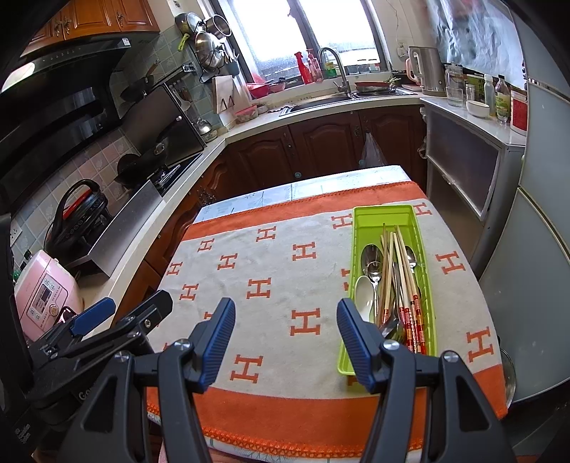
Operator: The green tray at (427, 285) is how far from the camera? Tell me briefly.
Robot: About 24.9 cm from the camera.
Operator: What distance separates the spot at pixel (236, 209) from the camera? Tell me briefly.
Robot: About 63.6 cm from the camera.
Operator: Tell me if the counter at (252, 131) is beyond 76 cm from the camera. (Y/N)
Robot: Y.
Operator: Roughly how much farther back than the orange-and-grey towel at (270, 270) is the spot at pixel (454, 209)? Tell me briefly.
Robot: Roughly 37.9 cm farther from the camera.
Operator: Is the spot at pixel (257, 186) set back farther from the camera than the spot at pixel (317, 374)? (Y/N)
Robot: Y.
